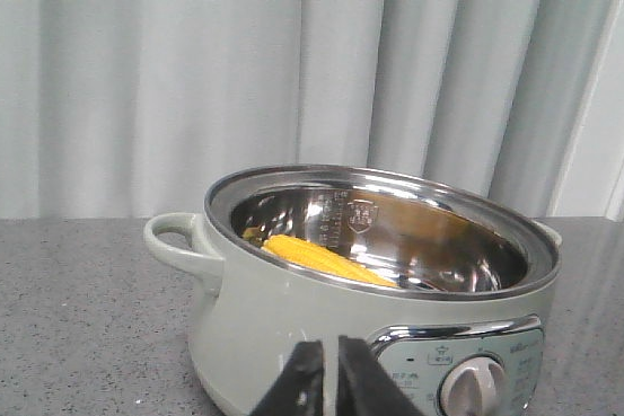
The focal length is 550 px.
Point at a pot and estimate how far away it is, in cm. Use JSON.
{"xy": [456, 333], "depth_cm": 29.0}
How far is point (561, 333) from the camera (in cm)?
57.8
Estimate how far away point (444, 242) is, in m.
0.47
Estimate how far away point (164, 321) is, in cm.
47.7
